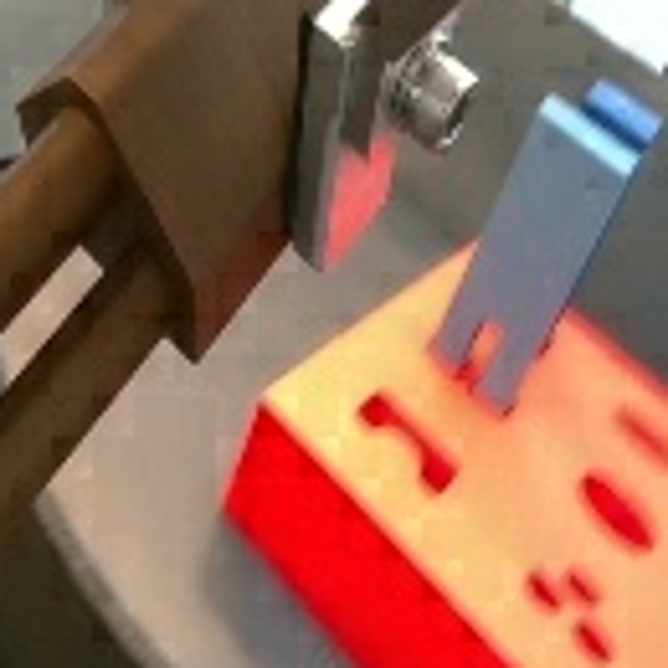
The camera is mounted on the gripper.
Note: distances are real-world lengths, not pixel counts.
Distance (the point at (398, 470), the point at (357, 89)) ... 218 mm.
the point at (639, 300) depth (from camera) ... 553 mm.
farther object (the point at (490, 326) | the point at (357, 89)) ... The point at (490, 326).
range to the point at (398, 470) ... 324 mm.
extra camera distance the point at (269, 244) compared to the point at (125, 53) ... 23 mm.
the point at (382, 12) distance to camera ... 115 mm.
